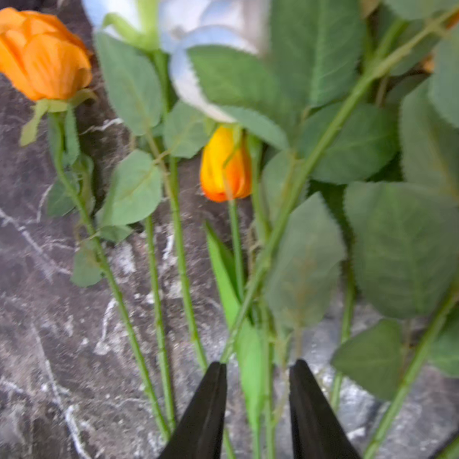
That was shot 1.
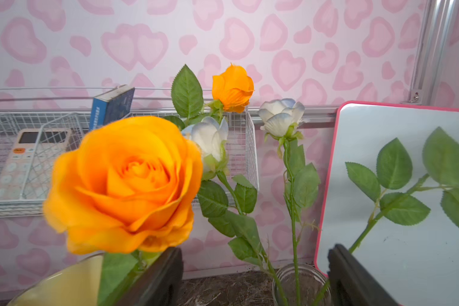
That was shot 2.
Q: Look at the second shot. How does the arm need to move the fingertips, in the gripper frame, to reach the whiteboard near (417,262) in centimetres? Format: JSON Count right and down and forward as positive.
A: {"right_cm": 30, "down_cm": 26, "forward_cm": 18}
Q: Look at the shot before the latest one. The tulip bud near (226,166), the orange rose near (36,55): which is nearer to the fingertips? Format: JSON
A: {"result": "tulip bud"}
